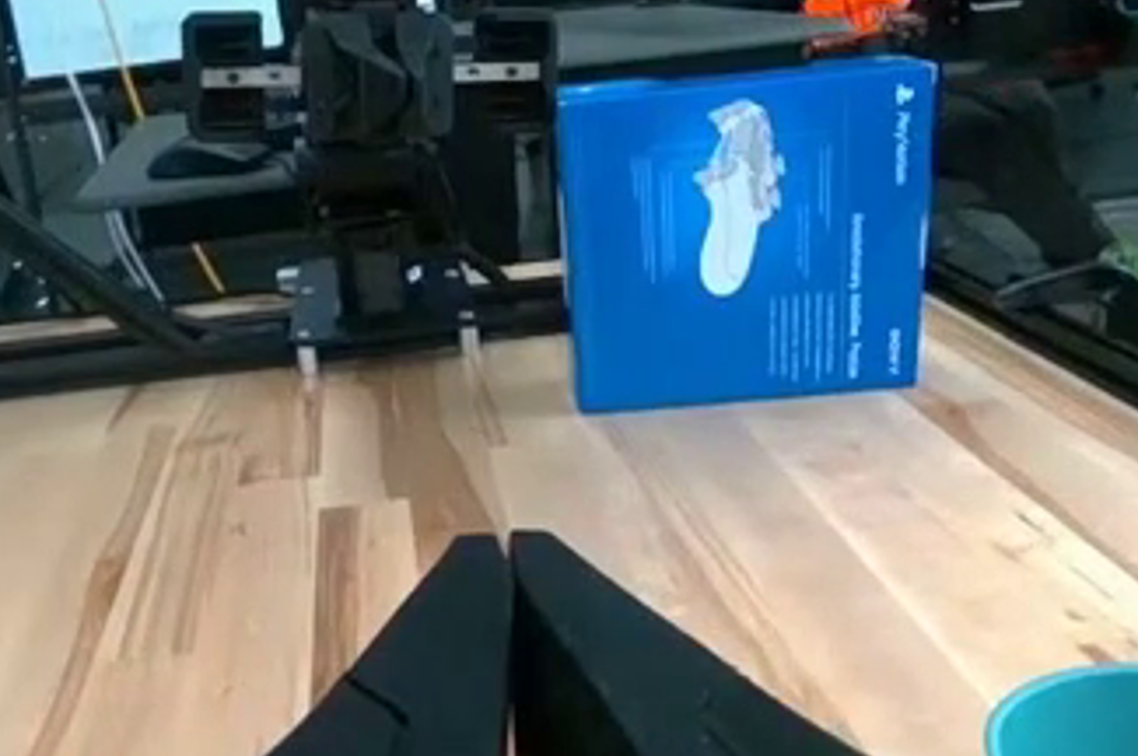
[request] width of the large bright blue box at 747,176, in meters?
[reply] about 0.185 m
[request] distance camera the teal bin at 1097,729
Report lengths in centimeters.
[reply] about 25.2 cm
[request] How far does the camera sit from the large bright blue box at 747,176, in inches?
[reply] about 22.5 in
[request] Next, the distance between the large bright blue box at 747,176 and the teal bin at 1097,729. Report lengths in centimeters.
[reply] about 36.9 cm
